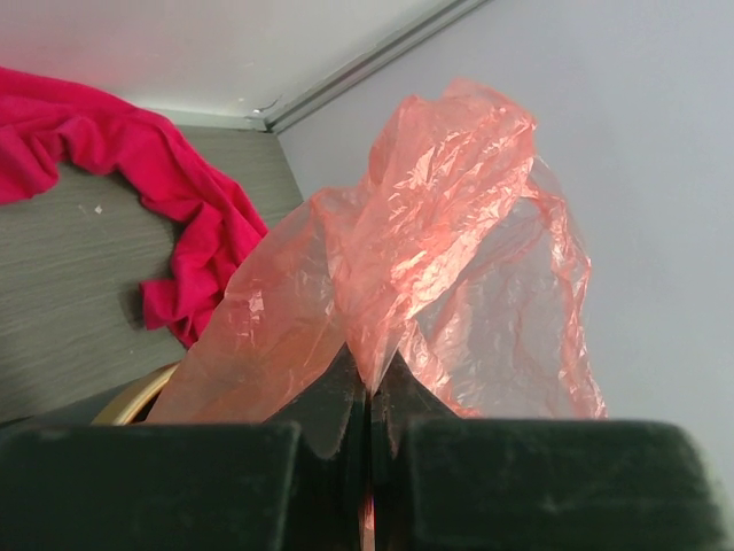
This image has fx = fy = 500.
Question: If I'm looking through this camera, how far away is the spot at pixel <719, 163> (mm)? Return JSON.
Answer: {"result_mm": 647}

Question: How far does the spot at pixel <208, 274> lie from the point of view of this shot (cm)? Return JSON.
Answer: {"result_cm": 62.4}

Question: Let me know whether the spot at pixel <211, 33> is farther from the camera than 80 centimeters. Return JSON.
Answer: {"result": false}

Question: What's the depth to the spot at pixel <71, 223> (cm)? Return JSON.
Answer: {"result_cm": 52.5}

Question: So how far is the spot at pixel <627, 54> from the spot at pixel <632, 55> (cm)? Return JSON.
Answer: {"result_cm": 0.6}

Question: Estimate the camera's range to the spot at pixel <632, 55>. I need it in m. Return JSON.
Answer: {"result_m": 0.665}

